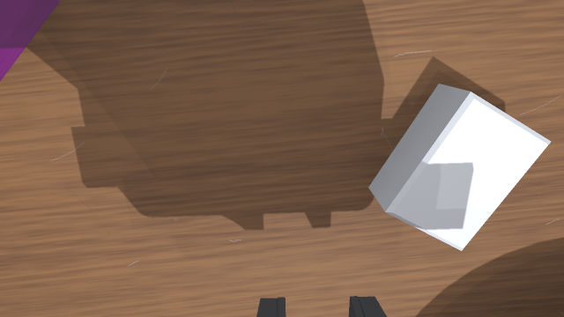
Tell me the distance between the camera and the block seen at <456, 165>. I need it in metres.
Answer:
0.101
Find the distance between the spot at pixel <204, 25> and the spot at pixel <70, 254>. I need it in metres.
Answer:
0.100
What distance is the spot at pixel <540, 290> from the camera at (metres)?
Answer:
0.144
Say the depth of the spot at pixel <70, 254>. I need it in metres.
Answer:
0.131
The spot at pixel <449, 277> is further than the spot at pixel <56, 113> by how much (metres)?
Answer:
0.027
